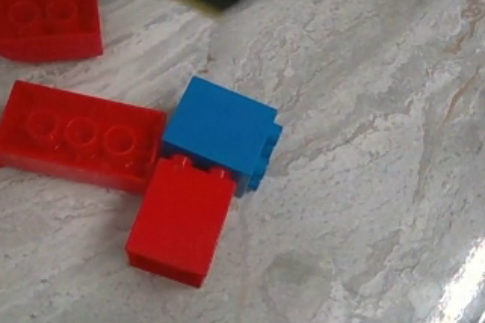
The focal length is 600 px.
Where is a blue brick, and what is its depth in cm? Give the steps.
Position in the image: (218, 126)
Endpoints: (175, 111), (270, 159)
Apparent size = √((270 - 175)² + (159 - 111)²) = 106 px
Physical size ≈ 4.3 cm
Distance = focal length · physical size / apparent size = 600 · 4.3 / 106 = 24.3 cm
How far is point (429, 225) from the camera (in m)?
0.268
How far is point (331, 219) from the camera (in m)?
0.263
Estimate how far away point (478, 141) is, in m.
0.289
